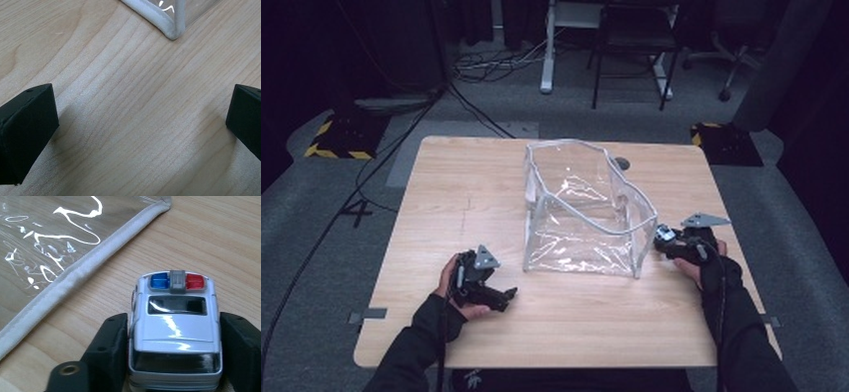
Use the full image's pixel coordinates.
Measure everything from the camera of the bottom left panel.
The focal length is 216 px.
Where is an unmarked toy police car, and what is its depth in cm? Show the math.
Pixel: (174, 340)
Edge pixels: (128, 334), (219, 334)
Size in the image = 219 - 128 = 91 px
Physical size ≈ 3.4 cm
Depth = focal length · physical size / size in the image = 216 · 3.4 / 91 = 8.1 cm
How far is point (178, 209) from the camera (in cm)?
17.3
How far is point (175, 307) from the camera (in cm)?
8.6
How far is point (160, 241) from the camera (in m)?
0.153
